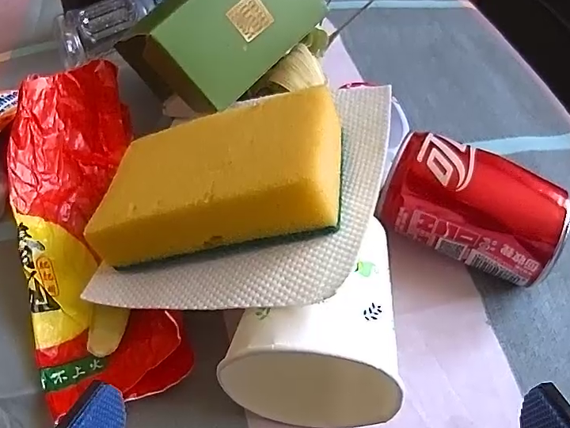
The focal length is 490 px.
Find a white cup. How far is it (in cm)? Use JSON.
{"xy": [317, 366], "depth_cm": 16.5}
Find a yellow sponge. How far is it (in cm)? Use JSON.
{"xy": [243, 173], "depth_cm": 18.9}
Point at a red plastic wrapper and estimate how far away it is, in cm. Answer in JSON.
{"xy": [71, 126], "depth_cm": 25.3}
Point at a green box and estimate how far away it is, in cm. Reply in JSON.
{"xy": [252, 5], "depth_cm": 23.9}
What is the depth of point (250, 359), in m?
0.165
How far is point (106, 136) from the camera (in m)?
0.261
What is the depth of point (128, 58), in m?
0.287
